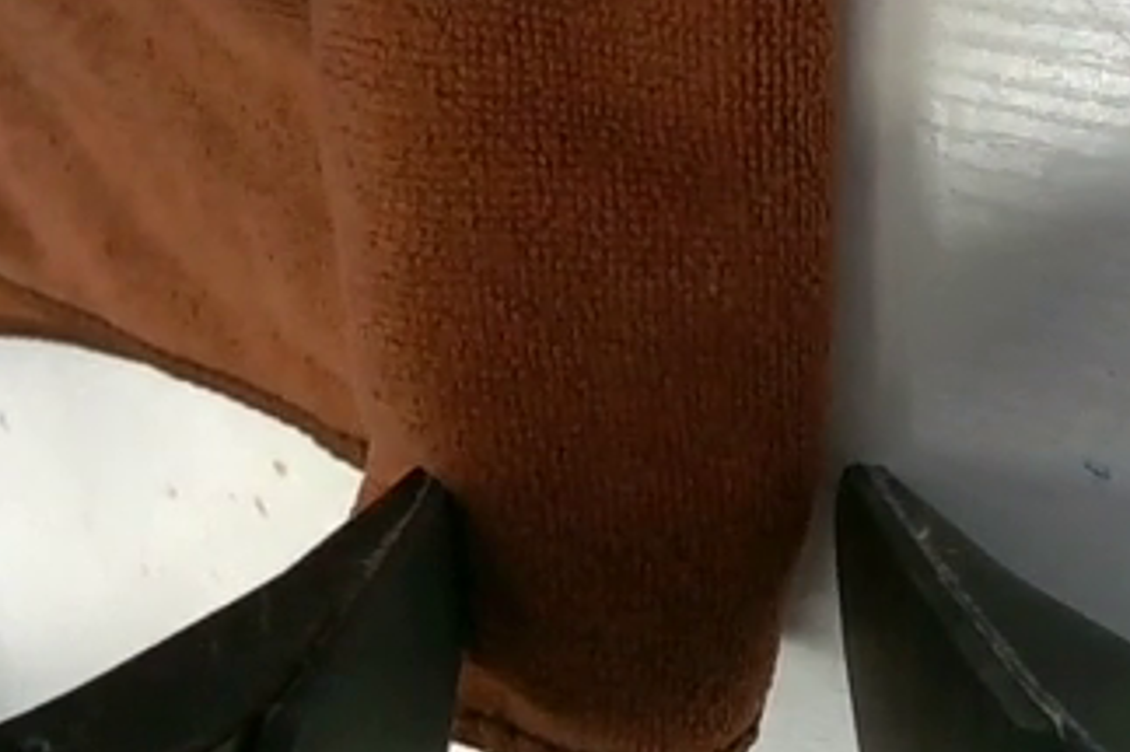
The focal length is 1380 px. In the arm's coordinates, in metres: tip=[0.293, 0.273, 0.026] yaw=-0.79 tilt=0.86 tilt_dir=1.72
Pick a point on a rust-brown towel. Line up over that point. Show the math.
Rust-brown towel: at (376, 92)
Where the gripper would land: (652, 498)
Offset right in the picture ~ -0.023 m
Offset up in the picture ~ 0.044 m
Picture right, in the arm's axes = (cos(yaw), sin(yaw)) = (cos(-0.79), sin(-0.79)) = (0.704, -0.710)
Picture up, in the arm's axes = (-sin(yaw), cos(yaw)) = (0.710, 0.704)
Move = offset right * picture right + offset up * picture up = -0.023 * (0.704, -0.710) + 0.044 * (0.710, 0.704) = (0.015, 0.047) m
Target = tip + move = (0.293, 0.273) + (0.015, 0.047) = (0.308, 0.320) m
Length of the move = sqrt(0.015**2 + 0.047**2) = 0.049 m
Lined up before the move (within 0.02 m)? 0.049 >= 0.02, so no
